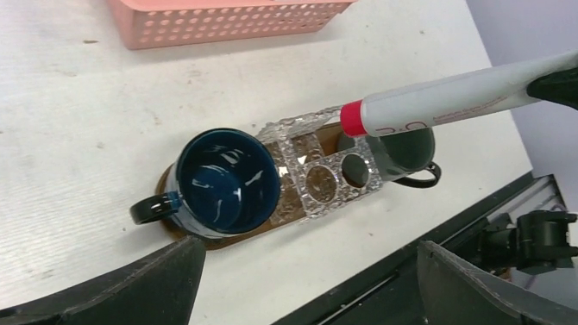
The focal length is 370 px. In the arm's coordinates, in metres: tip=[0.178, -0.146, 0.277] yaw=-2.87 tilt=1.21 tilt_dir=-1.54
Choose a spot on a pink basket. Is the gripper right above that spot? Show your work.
Pink basket: pixel (162, 19)
Going straight down, the gripper lands at: (173, 277)
Gap right in the picture ≈ -0.047 m
Gap up in the picture ≈ 0.238 m
Picture right, in the arm's axes = (cos(yaw), sin(yaw)) = (cos(-2.87), sin(-2.87)) = (-0.963, -0.268)
Picture up, in the arm's axes = (-sin(yaw), cos(yaw)) = (0.268, -0.963)
Move = gap right * picture right + gap up * picture up = -0.047 * (-0.963, -0.268) + 0.238 * (0.268, -0.963) = (0.109, -0.217) m
New position = tip + move = (0.178, -0.146) + (0.109, -0.217) = (0.287, -0.363) m
Length of the move = sqrt(0.109^2 + (-0.217)^2) = 0.243 m
Lined up (within 0.02 m)? 0.243 >= 0.02, so no
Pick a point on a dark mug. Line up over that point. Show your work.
Dark mug: pixel (217, 200)
Going straight down, the gripper lands at: (173, 277)
Gap right in the picture ≈ 0.030 m
Gap up in the picture ≈ 0.077 m
Picture right, in the arm's axes = (cos(yaw), sin(yaw)) = (cos(-2.87), sin(-2.87)) = (-0.963, -0.268)
Picture up, in the arm's axes = (-sin(yaw), cos(yaw)) = (0.268, -0.963)
Move = gap right * picture right + gap up * picture up = 0.030 * (-0.963, -0.268) + 0.077 * (0.268, -0.963) = (-0.008, -0.082) m
New position = tip + move = (0.178, -0.146) + (-0.008, -0.082) = (0.170, -0.228) m
Length of the move = sqrt((-0.008)^2 + (-0.082)^2) = 0.082 m
Lined up to begin with (within 0.02 m)? 0.082 >= 0.02, so no
